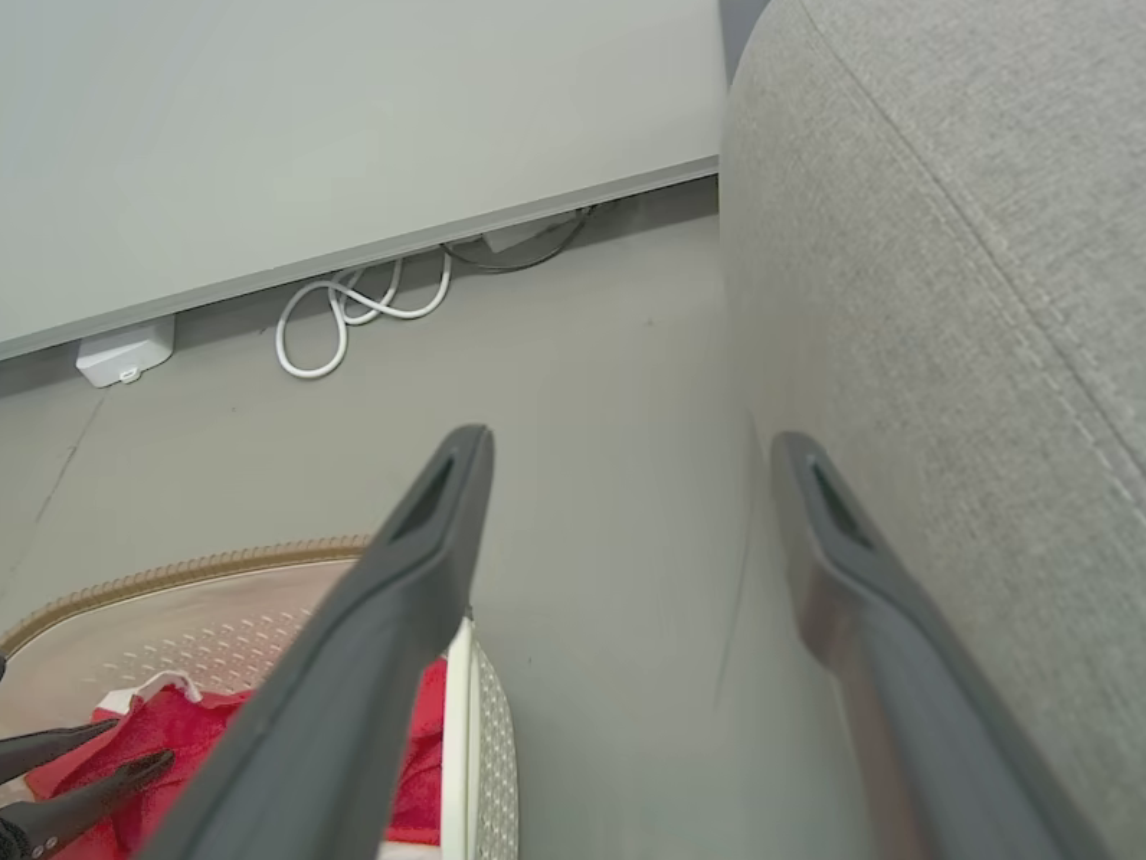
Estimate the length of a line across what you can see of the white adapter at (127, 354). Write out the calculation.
Actual size ≈ 10.2 cm
Edge pixels: (76, 368), (173, 343)
Size in the image = √((173 − 76)² + (368 − 343)²) = 100 px
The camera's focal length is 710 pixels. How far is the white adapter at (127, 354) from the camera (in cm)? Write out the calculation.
Distance = focal length × actual size / size in the image = 710 × 10.2 / 100 = 72.4 cm
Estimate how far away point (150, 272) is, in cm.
69.7
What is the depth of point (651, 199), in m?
0.81
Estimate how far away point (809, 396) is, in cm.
25.0
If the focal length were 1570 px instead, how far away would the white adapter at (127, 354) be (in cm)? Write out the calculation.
Distance = focal length × actual size / size in the image = 1570 × 10.2 / 100 = 160.1 cm
